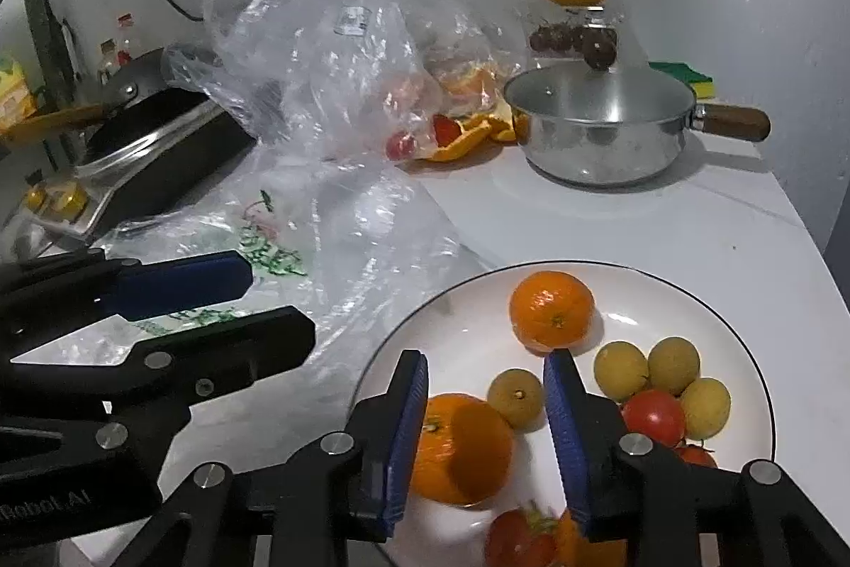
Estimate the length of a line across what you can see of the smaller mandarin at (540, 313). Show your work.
True span ≈ 4.0 cm
Opposite edges: (509, 319), (594, 303)
Span in pixels = √((594 - 509)² + (319 - 303)²) = 86 px
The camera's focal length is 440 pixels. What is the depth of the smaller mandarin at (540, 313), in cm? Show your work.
Distance = focal length × true span / span in pixels = 440 × 4.0 / 86 = 20.5 cm
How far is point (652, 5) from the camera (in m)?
0.504
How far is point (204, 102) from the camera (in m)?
0.436
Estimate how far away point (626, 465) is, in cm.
7.2
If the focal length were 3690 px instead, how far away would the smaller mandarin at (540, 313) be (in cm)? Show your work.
Distance = focal length × true span / span in pixels = 3690 × 4.0 / 86 = 171.6 cm
